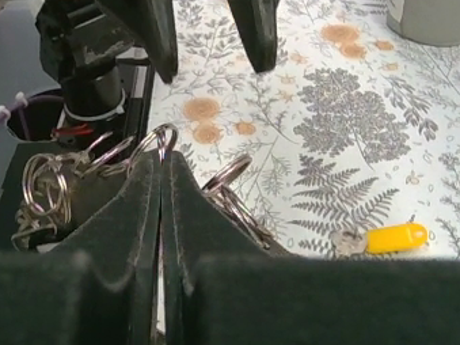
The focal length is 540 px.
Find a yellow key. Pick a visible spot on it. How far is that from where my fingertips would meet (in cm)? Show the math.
Where the fingertips would meet: pixel (162, 163), depth: about 14.9 cm
Yellow key: pixel (406, 237), depth: about 39.8 cm
Ahead = object depth - fingertip depth = 39.8 - 14.9 = 24.9 cm
Right of the fingertips: about 18.1 cm
Down from the fingertips: about 8.8 cm
Total distance = sqrt(ahead^2 + right^2 + down^2) = sqrt(24.9^2 + 18.1^2 + 8.8^2) = 32.0 cm
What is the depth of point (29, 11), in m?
0.807
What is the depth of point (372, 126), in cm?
51.9
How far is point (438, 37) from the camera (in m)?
0.610
